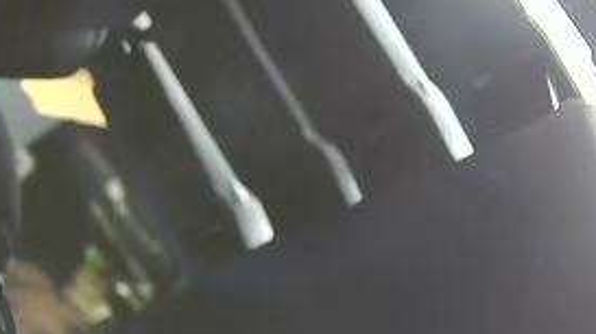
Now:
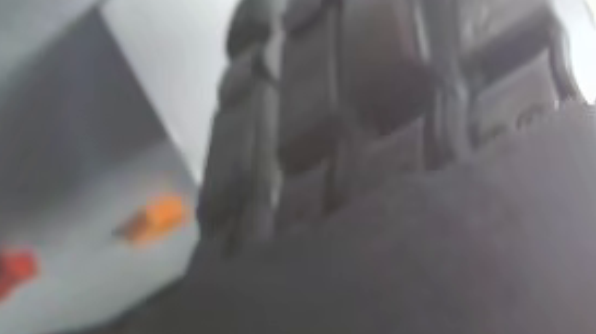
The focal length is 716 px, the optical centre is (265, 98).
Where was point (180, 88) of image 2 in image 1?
out of view
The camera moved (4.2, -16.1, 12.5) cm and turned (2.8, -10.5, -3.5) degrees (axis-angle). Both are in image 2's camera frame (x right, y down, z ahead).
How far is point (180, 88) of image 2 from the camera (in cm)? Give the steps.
Match in image 1: out of view, so can't triangulate
Estimated depth ~ 23.0 cm
